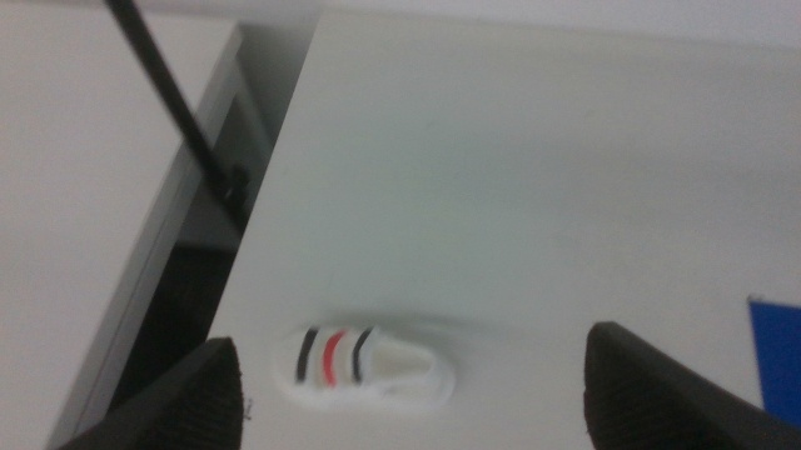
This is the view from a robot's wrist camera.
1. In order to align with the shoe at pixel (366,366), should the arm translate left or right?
left
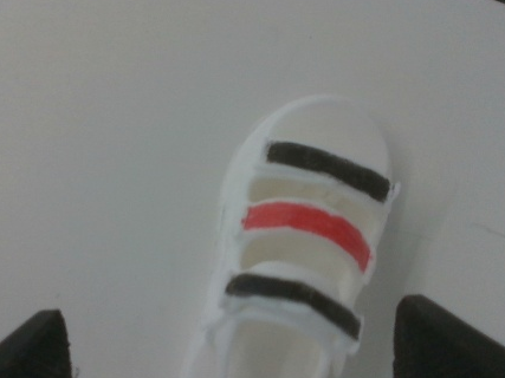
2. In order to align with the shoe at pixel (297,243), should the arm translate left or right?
right
